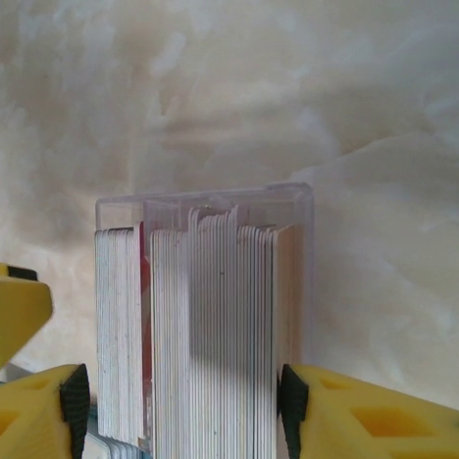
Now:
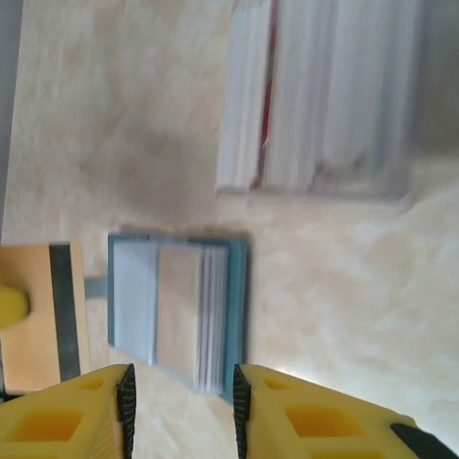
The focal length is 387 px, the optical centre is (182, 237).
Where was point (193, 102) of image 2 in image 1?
[84, 247]
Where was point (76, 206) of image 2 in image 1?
out of view
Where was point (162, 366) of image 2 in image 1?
out of view
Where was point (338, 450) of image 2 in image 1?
on the gripper
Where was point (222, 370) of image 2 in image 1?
out of view
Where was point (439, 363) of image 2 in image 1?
out of view
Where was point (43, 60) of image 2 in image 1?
out of view
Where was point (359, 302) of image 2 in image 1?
out of view
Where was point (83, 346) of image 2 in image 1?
out of view
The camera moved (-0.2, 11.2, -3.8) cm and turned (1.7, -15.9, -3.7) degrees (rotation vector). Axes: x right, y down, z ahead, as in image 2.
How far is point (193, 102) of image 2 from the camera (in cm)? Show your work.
In image 1: (84, 247)
Lens distortion: small
Corrected for the turn = (84, 247) rotated by (-1.7, 15.9, 3.7) degrees = (193, 255)
Parallax in y = 255 - 102 = 153 px
Pixels from centre = 255 - 237 = 18 px
Depth = (focal length * move down - pixels from centre * move ahead) / parallax = (387 * 11.2 - 18 * (-3.8)) / 153 = (4334.4 - (-68.4)) / 153 = 4402.8 / 153 = 28.8 cm
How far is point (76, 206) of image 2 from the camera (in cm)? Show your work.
In image 1: out of view, so can't triangulate
Depth: about 43.8 cm
